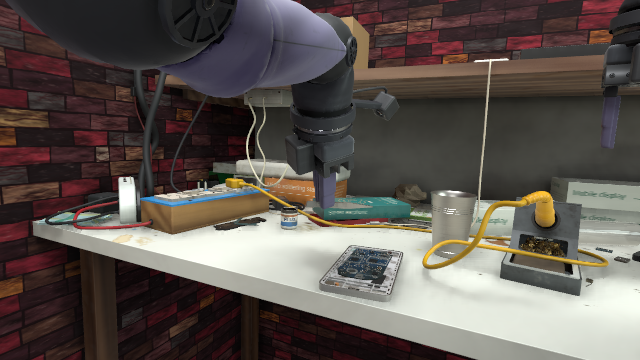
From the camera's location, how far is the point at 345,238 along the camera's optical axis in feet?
1.820

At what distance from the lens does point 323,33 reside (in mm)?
259

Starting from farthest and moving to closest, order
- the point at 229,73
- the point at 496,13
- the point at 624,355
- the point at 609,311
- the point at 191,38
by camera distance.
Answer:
the point at 496,13, the point at 609,311, the point at 624,355, the point at 229,73, the point at 191,38

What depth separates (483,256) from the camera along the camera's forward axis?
1.606 ft

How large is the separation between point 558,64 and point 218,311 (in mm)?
1031

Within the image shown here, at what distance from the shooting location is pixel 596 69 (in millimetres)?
486

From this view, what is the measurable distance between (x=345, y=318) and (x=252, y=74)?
261 mm

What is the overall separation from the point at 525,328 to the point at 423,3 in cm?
81.3

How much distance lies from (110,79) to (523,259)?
78.9 centimetres

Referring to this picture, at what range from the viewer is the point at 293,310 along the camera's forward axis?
1.126 meters

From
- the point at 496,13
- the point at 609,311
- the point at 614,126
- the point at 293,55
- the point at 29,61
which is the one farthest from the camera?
the point at 496,13

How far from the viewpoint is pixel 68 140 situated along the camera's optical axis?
0.633 m

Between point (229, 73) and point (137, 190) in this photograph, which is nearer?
point (229, 73)

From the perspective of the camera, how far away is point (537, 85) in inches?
24.76

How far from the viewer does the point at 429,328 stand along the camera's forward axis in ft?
1.014

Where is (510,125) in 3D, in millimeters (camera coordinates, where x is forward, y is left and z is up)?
(795, -442, 126)

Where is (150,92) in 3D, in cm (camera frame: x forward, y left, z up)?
(77.7, 38.5, 19.9)

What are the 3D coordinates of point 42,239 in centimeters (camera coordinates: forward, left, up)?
(60.8, 49.3, -10.6)

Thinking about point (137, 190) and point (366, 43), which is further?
point (366, 43)

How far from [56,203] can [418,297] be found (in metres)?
0.646

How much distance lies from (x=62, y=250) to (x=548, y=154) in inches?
40.11

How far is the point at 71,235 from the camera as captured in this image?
543mm
